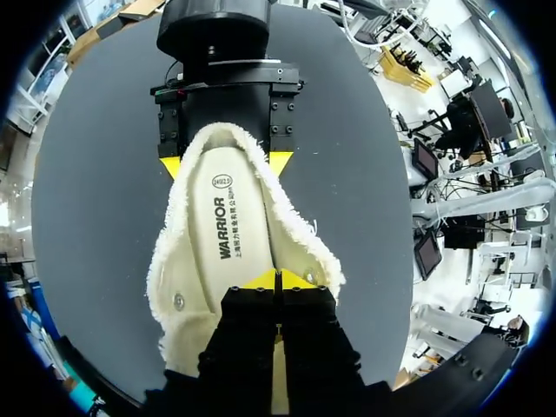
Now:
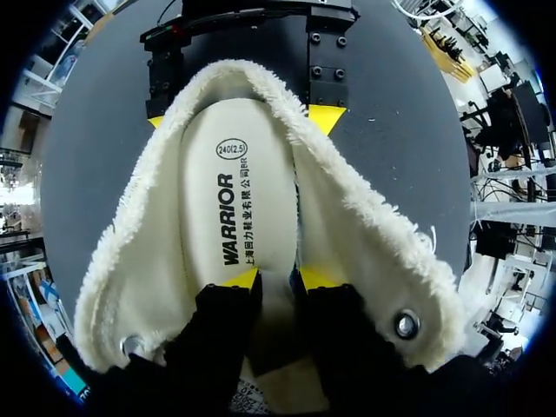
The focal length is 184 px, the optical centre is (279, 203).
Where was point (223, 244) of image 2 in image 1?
[219, 244]
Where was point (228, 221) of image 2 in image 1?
[222, 228]
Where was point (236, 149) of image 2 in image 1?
[225, 181]
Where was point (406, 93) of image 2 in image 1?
[346, 126]
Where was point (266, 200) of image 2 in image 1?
[246, 213]
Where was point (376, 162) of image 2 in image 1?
[320, 183]
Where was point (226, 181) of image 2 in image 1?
[219, 202]
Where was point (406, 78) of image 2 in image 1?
[348, 113]
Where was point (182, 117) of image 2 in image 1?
[193, 162]
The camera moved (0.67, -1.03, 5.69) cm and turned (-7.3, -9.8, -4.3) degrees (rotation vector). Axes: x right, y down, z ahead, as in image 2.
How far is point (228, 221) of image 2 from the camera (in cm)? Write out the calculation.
Match in image 1: (222, 228)
Lens distortion: small
Corrected for the turn = (222, 228) rotated by (7.3, 9.8, 4.3) degrees = (255, 201)
Shift in x = 255 - 228 = 27 px
Pixels from centre = 255 - 279 = -24 px
Depth = (focal length · move right - pixels from centre · move ahead) / shift = (184 · 0.67 - (-24) · 5.69) / 27 = (123.28 - (-136.56)) / 27 = 259.84 / 27 = 9.6 cm
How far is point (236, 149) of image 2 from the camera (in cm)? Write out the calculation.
Match in image 1: (225, 181)
Lens distortion: small
Corrected for the turn = (225, 181) rotated by (7.3, 9.8, 4.3) degrees = (260, 155)
Shift in x = 260 - 236 = 24 px
Pixels from centre = 260 - 279 = -19 px
Depth = (focal length · move right - pixels from centre · move ahead) / shift = (184 · 0.67 - (-19) · 5.69) / 24 = (123.28 - (-108.11)) / 24 = 231.39 / 24 = 9.6 cm
